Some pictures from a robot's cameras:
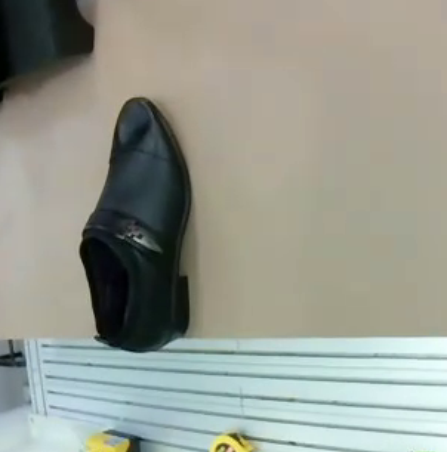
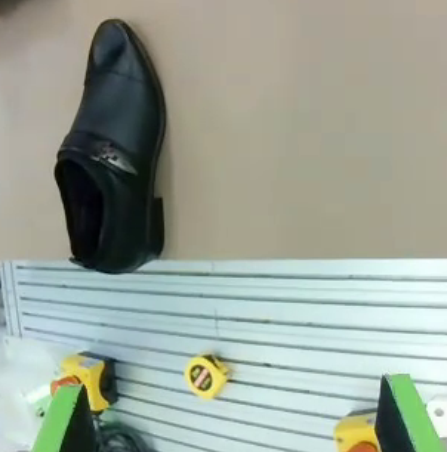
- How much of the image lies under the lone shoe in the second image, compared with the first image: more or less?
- more
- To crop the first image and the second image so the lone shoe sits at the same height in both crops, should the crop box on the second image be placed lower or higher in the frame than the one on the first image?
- higher
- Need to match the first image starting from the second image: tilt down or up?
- up
